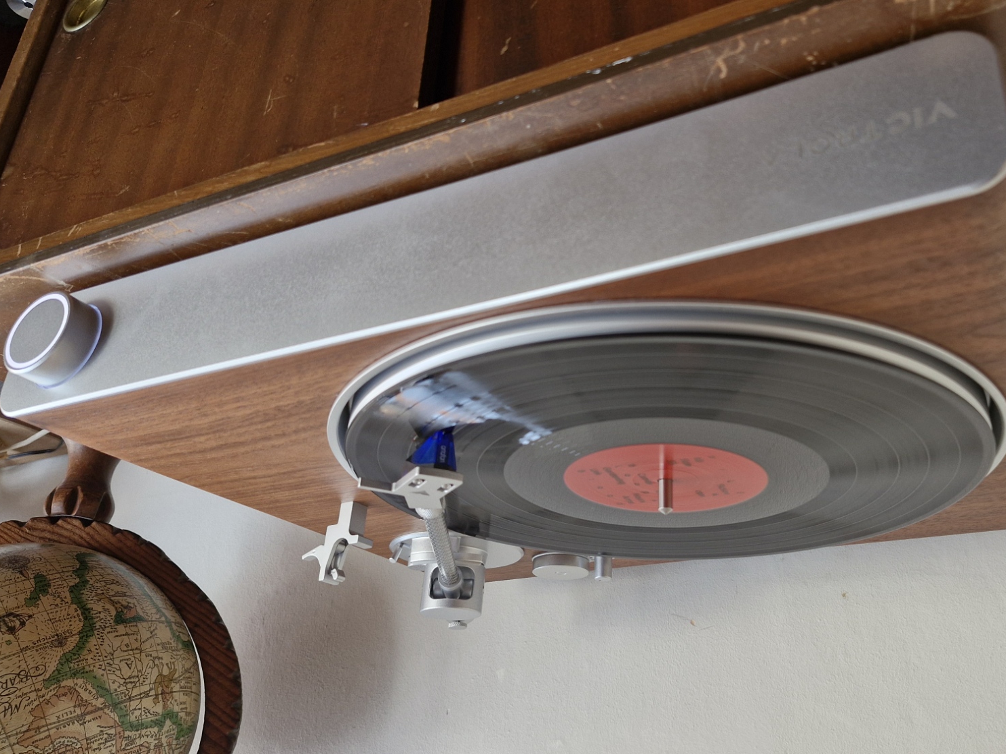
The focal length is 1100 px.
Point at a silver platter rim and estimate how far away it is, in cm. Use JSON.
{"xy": [676, 322], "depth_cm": 42.8}
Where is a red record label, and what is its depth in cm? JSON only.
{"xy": [667, 478], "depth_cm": 56.9}
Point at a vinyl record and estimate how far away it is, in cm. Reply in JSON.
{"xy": [681, 426], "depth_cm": 51.6}
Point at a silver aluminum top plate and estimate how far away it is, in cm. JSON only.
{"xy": [573, 217], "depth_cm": 41.7}
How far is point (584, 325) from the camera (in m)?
0.43
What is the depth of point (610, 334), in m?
0.44
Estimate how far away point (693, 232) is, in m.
0.39
